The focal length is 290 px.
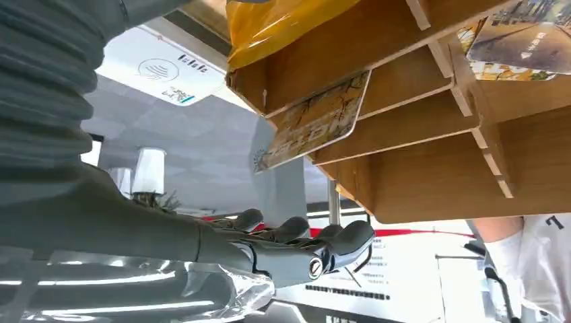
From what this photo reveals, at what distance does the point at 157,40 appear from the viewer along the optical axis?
18.7 centimetres

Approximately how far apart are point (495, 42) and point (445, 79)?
0.172 feet

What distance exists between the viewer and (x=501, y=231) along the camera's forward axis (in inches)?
28.46

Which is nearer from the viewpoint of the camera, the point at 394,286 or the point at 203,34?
the point at 203,34

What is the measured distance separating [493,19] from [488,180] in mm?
103

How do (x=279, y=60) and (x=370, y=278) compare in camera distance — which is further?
(x=370, y=278)

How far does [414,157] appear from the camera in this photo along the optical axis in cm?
23.3

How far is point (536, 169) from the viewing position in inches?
6.95

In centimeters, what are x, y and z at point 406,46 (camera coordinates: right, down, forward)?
(4.9, -4.8, 11.8)

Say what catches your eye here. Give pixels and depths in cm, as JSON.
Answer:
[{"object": "white card sensor", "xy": [159, 68], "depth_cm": 21.5}, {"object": "box", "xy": [431, 169], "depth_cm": 22.1}]

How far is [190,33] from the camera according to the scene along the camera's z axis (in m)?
0.196

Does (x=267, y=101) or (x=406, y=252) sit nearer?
(x=267, y=101)

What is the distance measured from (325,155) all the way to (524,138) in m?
0.127

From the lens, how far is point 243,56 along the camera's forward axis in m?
0.156

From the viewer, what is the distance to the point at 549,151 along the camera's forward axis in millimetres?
175

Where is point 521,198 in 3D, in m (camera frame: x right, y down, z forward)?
(0.145, 0.022, 0.178)

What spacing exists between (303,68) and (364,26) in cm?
4.0

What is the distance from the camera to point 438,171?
0.217 metres
